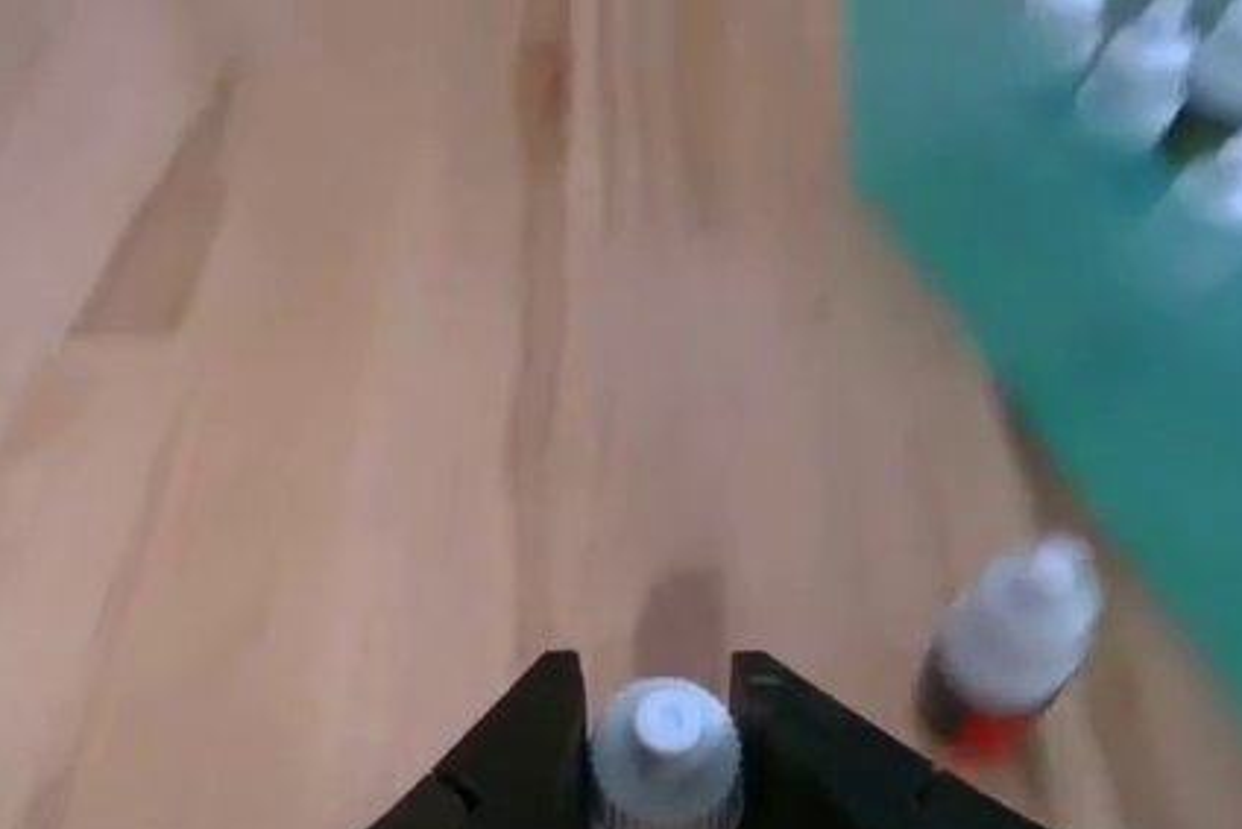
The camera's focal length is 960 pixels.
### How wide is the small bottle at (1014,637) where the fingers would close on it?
around 1.9 cm

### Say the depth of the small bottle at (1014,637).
around 12.5 cm

